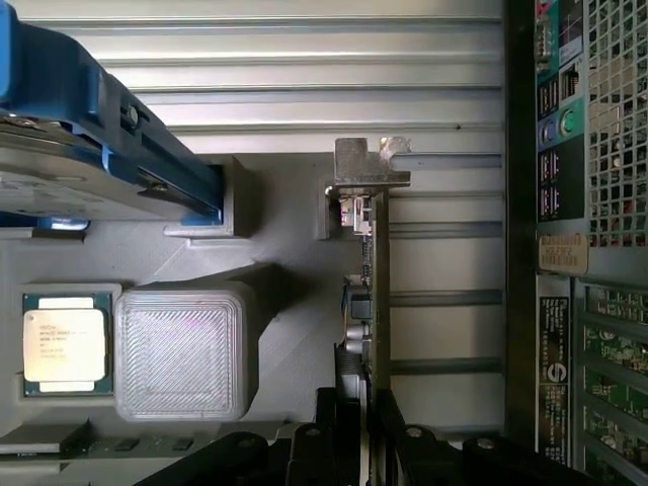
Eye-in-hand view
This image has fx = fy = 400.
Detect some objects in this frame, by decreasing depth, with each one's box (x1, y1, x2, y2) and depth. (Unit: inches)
computer processor chip: [23, 309, 106, 384]; 7.8 in
blue hard drive caddy: [0, 0, 224, 227]; 3.4 in
clear plastic box: [115, 278, 267, 421]; 3.1 in

